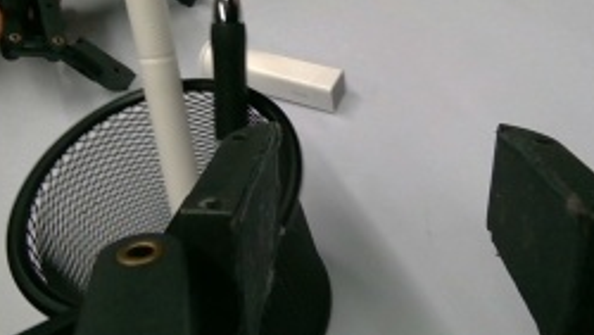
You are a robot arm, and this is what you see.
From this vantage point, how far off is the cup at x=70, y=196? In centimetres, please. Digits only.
18.5
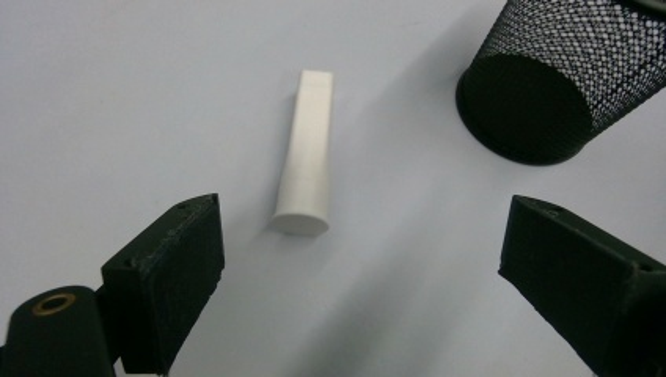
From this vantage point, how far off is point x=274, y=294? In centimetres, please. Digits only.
15.9
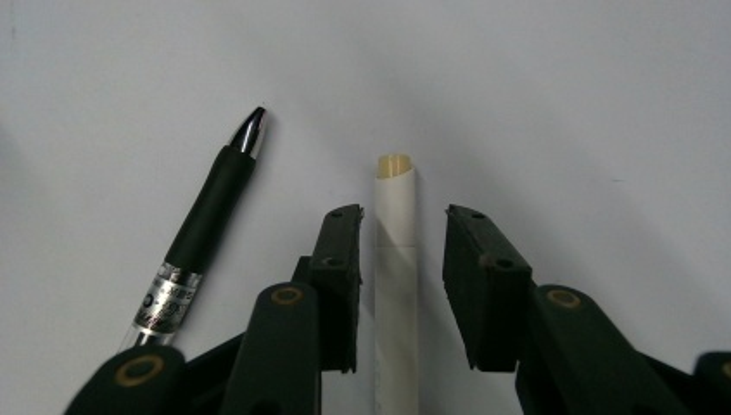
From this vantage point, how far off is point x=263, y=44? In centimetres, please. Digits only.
13.0
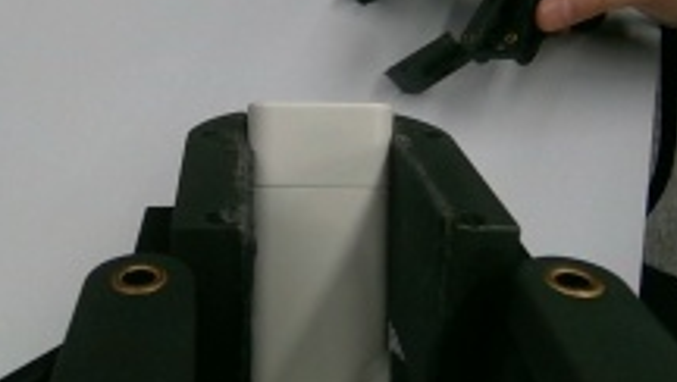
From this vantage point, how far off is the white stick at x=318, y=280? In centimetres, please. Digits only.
9.6
